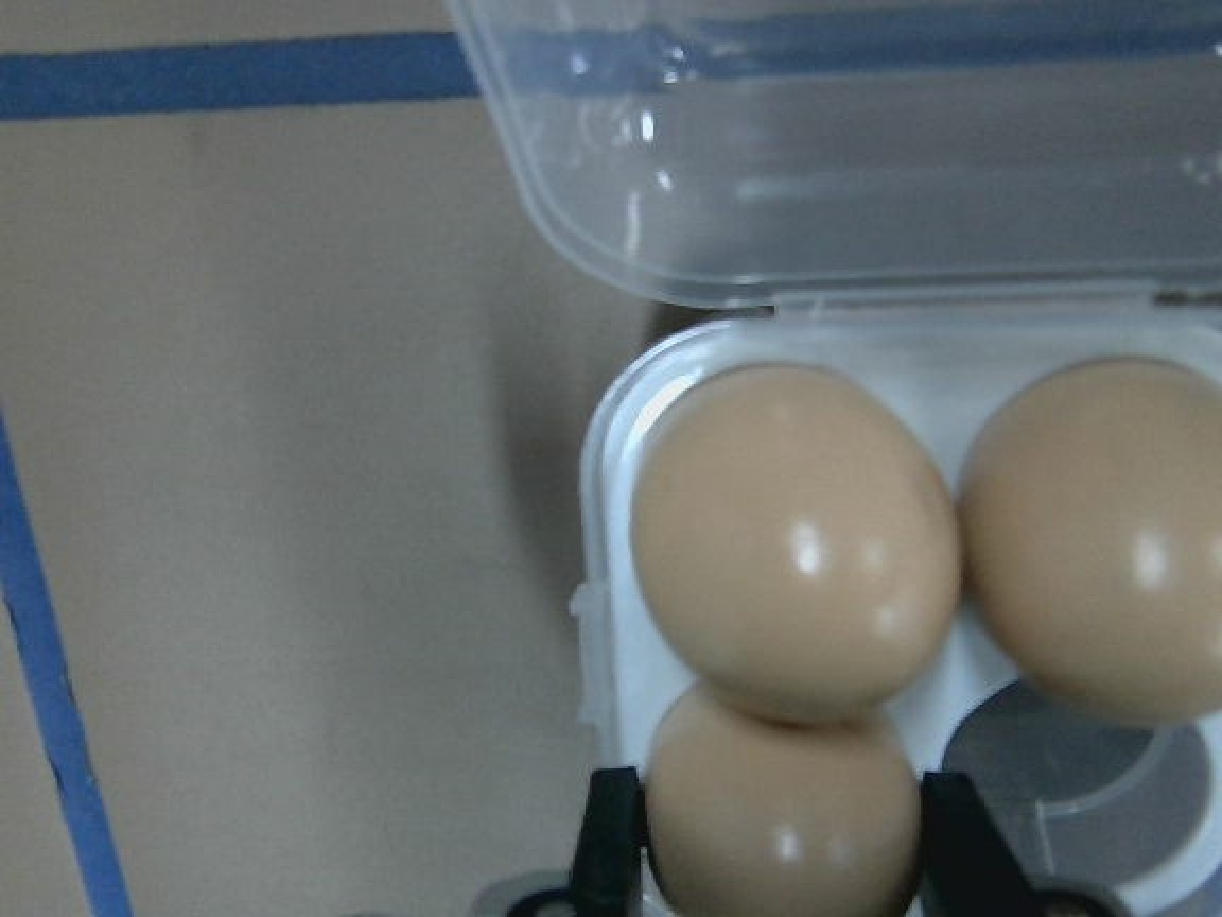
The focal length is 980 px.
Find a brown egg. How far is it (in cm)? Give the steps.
Pixel: (1138, 535)
Edges: (1066, 372), (1208, 713)
Size in the image = sqrt((1208 - 1066)**2 + (713 - 372)**2) = 369 px
Real size ~ 4.6 cm
Depth = focal length * real size / size in the image = 980 * 4.6 / 369 = 12.2 cm
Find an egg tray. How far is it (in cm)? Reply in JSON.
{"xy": [1161, 816], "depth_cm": 16.4}
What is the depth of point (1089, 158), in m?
0.151
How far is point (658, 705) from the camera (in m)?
0.150
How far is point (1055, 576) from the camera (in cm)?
11.6
